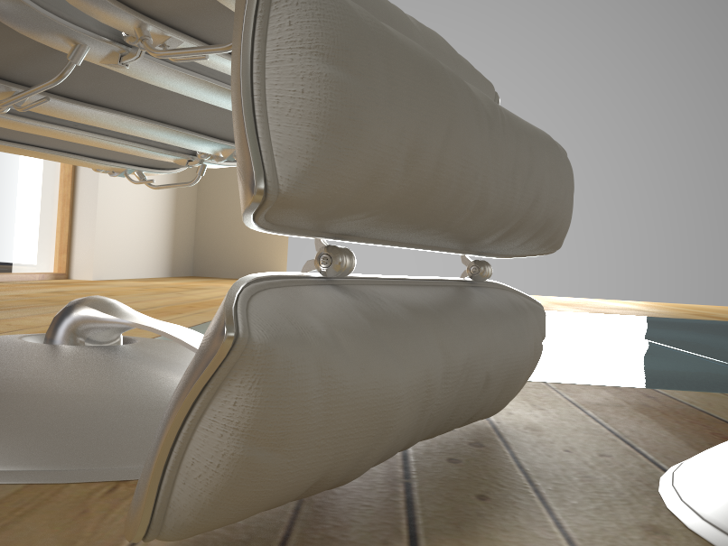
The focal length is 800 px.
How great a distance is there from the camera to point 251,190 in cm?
36

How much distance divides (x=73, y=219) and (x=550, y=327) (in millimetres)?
2737

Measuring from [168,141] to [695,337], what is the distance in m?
1.92

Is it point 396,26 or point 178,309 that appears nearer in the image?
point 396,26

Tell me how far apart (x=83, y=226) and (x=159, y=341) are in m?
3.57

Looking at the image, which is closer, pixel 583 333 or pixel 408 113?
pixel 408 113

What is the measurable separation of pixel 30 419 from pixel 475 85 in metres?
0.52

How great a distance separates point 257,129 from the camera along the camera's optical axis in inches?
14.4

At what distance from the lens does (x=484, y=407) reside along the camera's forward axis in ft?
2.25

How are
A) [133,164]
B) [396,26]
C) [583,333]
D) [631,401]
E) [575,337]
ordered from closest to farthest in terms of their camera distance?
[396,26] → [133,164] → [631,401] → [575,337] → [583,333]

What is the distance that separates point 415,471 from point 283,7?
1.24 ft

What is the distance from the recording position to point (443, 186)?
1.57ft

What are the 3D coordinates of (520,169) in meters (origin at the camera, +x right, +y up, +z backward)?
(0.12, 0.08, -0.61)

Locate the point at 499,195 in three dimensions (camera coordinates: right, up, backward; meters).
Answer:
(0.10, 0.06, -0.58)

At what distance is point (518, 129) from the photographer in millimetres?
625

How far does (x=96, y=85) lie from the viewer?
2.13 ft

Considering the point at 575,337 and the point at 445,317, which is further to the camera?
the point at 575,337

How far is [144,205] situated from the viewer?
4.94 m

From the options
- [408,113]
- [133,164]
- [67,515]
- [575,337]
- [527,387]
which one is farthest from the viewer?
[575,337]

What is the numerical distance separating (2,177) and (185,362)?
308cm

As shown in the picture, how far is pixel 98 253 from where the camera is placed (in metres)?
4.21

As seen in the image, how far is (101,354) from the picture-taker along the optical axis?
2.34 ft

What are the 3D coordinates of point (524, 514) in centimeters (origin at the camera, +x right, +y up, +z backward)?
(10, -16, -52)
